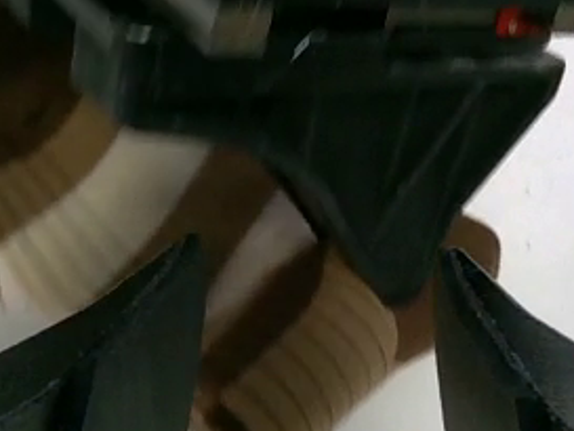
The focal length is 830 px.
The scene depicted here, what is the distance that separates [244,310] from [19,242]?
5.9cm

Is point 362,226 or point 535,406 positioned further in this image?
point 362,226

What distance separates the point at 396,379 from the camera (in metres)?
0.25

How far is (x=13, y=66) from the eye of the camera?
201 millimetres

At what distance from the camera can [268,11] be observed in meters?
0.11

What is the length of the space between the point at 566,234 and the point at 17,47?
0.19 m

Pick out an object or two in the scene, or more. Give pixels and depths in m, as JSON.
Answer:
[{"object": "tight tube", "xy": [310, 360], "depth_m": 0.199}]

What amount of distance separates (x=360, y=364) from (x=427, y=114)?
7.1 centimetres

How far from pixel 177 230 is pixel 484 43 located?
0.341 ft

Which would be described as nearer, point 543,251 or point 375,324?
point 375,324

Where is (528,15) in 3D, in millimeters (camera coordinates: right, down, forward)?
(48, -39, 158)

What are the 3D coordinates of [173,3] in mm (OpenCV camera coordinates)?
(-16, -30, 118)

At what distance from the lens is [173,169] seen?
22.9 cm

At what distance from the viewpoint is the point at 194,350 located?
142 mm

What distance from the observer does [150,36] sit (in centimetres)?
11.7

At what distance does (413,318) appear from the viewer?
9.21 inches

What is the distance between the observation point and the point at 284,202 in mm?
236

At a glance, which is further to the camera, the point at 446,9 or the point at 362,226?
the point at 362,226
